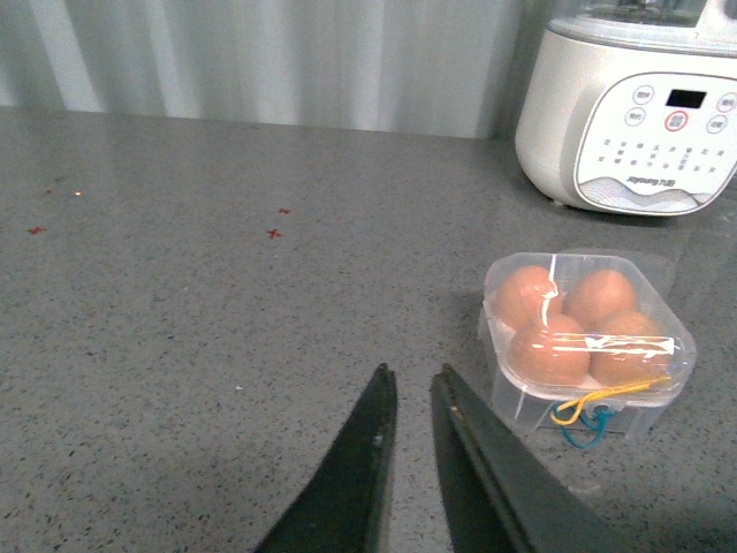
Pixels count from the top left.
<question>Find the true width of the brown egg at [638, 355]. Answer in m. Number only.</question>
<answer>0.036</answer>
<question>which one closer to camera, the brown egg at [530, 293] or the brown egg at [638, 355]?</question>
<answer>brown egg at [638, 355]</answer>
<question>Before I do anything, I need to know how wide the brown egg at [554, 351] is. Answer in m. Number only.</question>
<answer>0.039</answer>
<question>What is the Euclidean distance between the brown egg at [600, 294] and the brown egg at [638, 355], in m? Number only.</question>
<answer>0.056</answer>
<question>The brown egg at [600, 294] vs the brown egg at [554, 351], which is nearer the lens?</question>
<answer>brown egg at [554, 351]</answer>
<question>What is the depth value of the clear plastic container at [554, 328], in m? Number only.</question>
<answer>0.247</answer>
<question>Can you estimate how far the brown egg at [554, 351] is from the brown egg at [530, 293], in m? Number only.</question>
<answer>0.051</answer>
